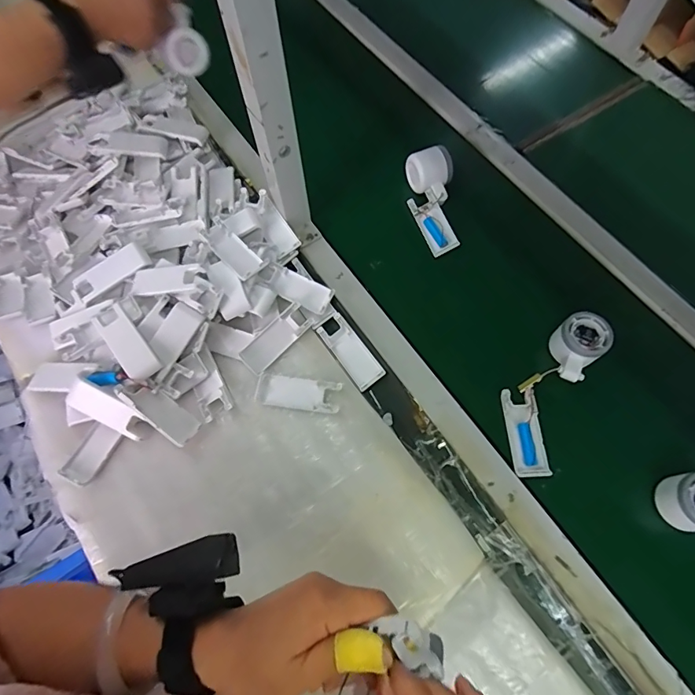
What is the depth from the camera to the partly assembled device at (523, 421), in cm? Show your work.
Edge pixels: (593, 312), (517, 475)
True size parallel to the image plane ~ 21.8 cm
Size in pixels = sqrt((593 - 517)**2 + (475 - 312)**2) = 180 px
Focal length ~ 440 px
Depth = focal length * true size / size in pixels = 440 * 21.8 / 180 = 53.3 cm
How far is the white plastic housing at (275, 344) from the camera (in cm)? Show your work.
Edge pixels: (247, 366), (305, 312)
True size parallel to the image plane ~ 10.3 cm
Size in pixels = sqrt((305 - 247)**2 + (366 - 312)**2) = 79 px
Depth = focal length * true size / size in pixels = 440 * 10.3 / 79 = 57.4 cm
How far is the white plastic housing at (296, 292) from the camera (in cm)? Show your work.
Edge pixels: (262, 271), (329, 305)
True size parallel to the image plane ~ 10.1 cm
Size in pixels = sqrt((329 - 262)**2 + (305 - 271)**2) = 75 px
Depth = focal length * true size / size in pixels = 440 * 10.1 / 75 = 59.3 cm
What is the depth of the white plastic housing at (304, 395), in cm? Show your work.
Edge pixels: (255, 394), (338, 406)
True size parallel to the image plane ~ 10.4 cm
Size in pixels = sqrt((338 - 255)**2 + (406 - 394)**2) = 84 px
Depth = focal length * true size / size in pixels = 440 * 10.4 / 84 = 54.5 cm
